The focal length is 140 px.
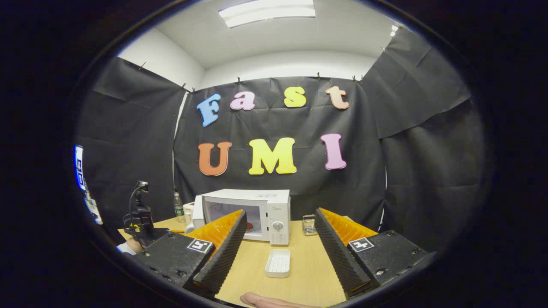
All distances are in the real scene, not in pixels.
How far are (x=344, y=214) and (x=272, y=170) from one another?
0.697 meters

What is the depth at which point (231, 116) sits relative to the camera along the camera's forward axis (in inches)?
43.85

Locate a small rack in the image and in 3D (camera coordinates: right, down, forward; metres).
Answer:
[308, 225], at (0.184, 0.435, 0.662)

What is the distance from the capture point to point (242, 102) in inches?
44.74

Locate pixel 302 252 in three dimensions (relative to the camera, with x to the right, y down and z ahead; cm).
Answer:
(11.0, 44.3, 42.3)

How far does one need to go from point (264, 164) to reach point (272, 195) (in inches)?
17.59

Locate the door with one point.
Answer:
(198, 212)

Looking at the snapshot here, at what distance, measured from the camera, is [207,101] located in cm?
112.7

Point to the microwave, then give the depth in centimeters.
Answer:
(274, 201), 51.5 centimeters

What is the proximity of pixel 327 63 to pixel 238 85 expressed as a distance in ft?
3.927

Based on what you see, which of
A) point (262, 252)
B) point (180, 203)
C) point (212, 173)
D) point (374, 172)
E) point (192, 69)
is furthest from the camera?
point (192, 69)

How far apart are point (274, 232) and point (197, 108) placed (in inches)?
52.71

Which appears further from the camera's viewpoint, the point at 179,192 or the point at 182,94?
the point at 182,94

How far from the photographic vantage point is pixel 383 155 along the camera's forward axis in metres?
0.834

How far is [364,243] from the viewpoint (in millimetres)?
61

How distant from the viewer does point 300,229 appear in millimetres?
674

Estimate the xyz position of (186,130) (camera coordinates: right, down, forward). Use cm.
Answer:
(-83.2, -28.1, 106.2)

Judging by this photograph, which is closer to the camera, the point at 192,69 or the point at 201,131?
the point at 201,131

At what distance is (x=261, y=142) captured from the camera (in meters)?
1.085

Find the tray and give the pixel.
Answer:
(278, 263)

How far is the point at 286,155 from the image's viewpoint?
103.6 centimetres
